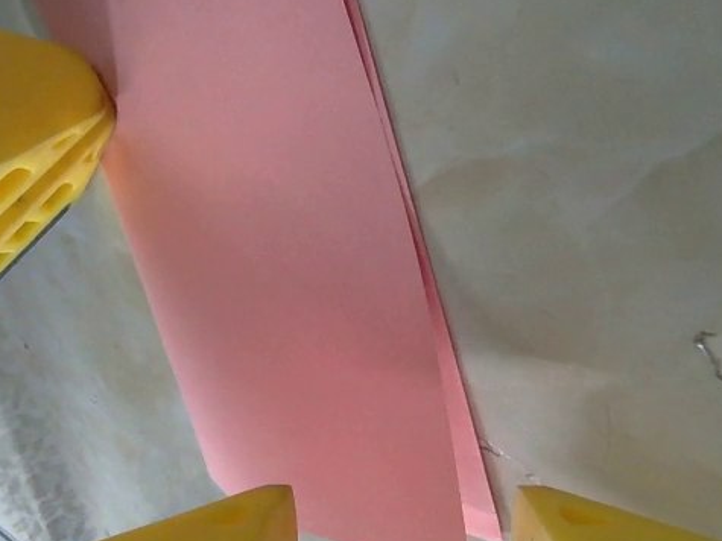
Aim at the pink sheet near column 254, row 167 image vertical direction = up
the pink sheet near column 254, row 167 side relative to gripper (left/right) = left
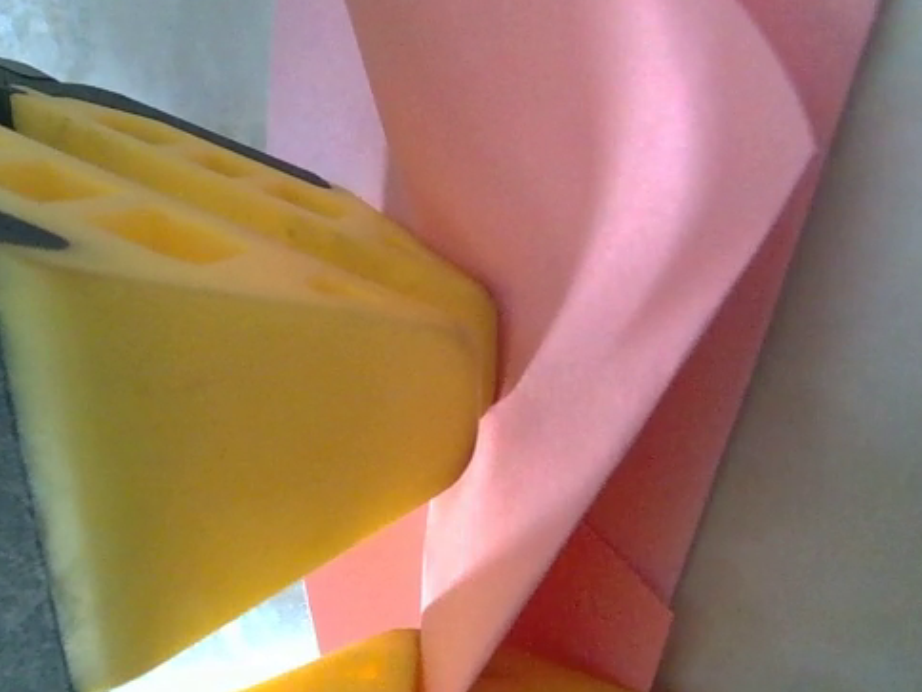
Aim at the paper near column 597, row 126 image vertical direction = up
the paper near column 597, row 126 side relative to gripper (left/right) = right
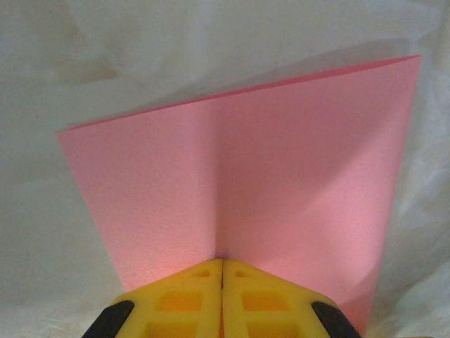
Aim at the thin pink-red paper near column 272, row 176 image vertical direction = up
the thin pink-red paper side relative to gripper (left/right) = right
